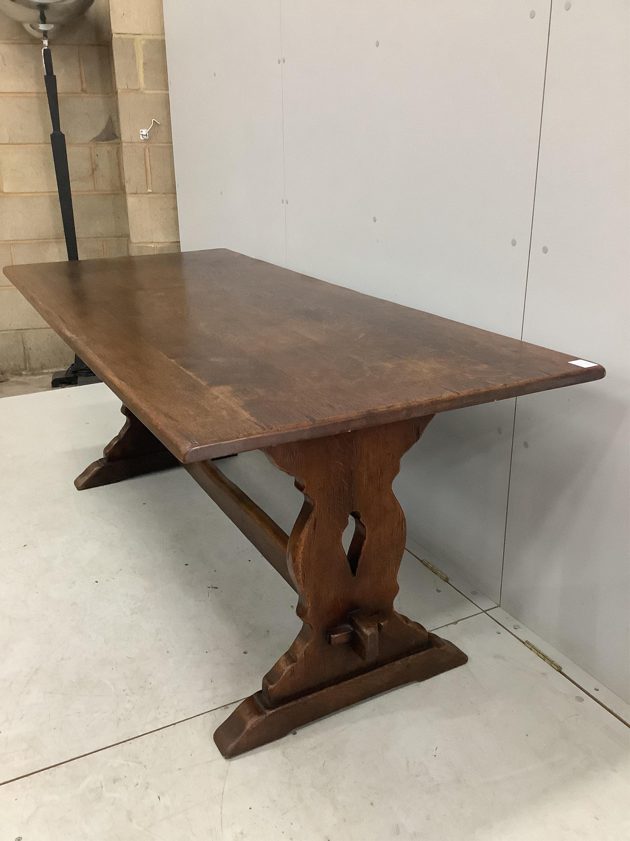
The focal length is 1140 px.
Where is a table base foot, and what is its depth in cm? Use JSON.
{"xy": [328, 699], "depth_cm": 253.6}
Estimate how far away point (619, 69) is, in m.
2.367
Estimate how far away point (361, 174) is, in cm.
332.0
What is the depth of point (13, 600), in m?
3.015
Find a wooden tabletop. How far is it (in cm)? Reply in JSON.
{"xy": [269, 350], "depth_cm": 255.0}
